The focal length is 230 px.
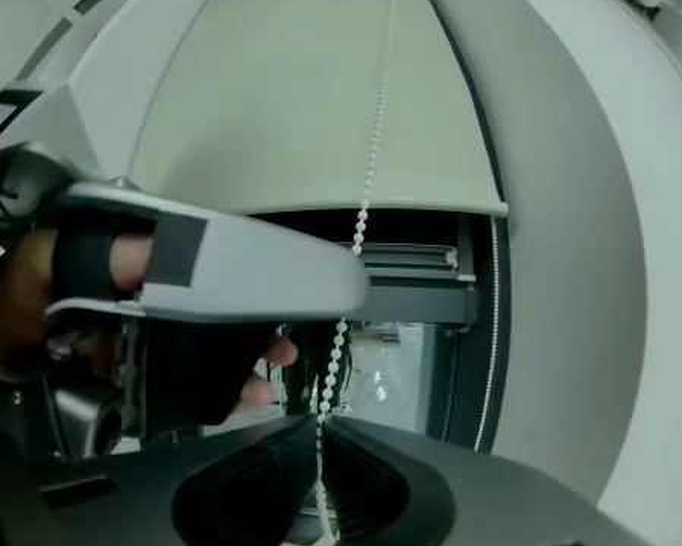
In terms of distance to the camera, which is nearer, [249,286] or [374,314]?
[249,286]

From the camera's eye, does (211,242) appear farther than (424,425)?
No

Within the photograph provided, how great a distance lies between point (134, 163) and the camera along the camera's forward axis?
41.5cm

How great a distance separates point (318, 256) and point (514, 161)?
410mm

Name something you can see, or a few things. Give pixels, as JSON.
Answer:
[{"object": "chain", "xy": [374, 142]}]

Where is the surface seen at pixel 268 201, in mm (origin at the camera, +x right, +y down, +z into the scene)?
(-114, -116, 349)

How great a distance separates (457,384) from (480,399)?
0.089 meters

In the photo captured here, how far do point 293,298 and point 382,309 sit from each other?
1.067ft

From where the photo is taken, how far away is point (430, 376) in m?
0.567

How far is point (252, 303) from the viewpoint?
0.068m

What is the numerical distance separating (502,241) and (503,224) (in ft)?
0.098

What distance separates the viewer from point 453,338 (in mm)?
463

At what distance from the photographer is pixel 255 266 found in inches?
2.70

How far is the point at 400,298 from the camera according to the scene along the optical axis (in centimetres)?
38.8

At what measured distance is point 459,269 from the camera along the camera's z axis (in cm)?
37.6

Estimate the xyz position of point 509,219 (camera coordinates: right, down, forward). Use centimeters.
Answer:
(28.0, -9.3, 34.0)

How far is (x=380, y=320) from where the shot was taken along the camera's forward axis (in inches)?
15.15

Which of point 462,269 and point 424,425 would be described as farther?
point 424,425
